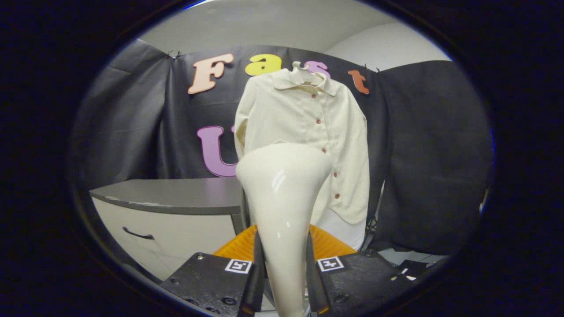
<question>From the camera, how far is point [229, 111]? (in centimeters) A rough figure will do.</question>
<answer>approximately 63 cm</answer>
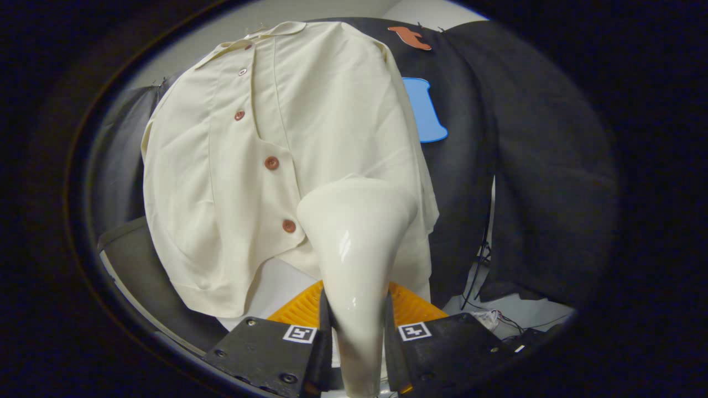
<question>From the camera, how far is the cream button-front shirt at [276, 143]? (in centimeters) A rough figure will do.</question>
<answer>approximately 17 cm</answer>
